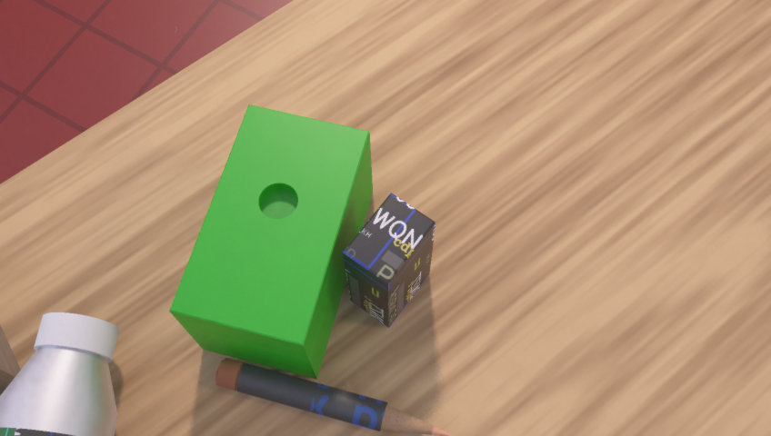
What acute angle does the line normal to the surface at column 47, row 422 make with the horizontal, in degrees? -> 74 deg
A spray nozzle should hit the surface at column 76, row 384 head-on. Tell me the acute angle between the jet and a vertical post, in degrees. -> 41 deg
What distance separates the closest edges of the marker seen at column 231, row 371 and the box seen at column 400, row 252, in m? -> 0.032 m
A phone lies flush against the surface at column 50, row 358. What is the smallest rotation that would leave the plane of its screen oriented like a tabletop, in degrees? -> 24 deg
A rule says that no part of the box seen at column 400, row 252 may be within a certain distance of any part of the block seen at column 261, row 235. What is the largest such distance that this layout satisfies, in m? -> 0.004 m
